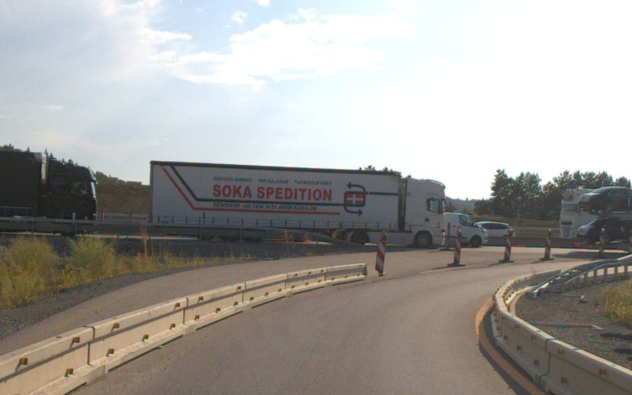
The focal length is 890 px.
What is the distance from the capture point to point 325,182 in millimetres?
48895

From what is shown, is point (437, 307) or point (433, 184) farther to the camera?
point (433, 184)

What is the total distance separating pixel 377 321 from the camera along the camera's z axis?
16.2 meters

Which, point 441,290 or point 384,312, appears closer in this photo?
point 384,312

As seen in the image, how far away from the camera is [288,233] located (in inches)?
1800

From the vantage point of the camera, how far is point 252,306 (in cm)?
1716

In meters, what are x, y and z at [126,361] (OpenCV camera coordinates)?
(-2.10, 1.72, 9.79)

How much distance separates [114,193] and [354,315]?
5636 centimetres

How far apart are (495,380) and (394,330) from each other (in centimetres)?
505

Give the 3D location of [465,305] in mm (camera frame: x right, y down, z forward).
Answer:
(3567, 2459, 21056)

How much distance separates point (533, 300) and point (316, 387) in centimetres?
1525

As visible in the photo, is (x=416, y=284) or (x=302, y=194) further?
(x=302, y=194)

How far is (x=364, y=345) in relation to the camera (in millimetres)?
12585

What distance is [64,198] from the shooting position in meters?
46.0

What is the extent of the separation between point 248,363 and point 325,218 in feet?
126

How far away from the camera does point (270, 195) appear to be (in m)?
48.3

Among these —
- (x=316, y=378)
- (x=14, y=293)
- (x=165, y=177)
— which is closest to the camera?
(x=316, y=378)

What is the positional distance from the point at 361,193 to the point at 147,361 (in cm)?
3929

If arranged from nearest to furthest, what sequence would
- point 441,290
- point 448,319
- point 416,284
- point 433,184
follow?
point 448,319 → point 441,290 → point 416,284 → point 433,184

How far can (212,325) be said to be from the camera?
14163mm

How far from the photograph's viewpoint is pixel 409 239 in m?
49.9

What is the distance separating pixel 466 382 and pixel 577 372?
55.1 inches

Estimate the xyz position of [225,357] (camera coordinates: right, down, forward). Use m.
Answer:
(-1.11, 1.86, 10.83)
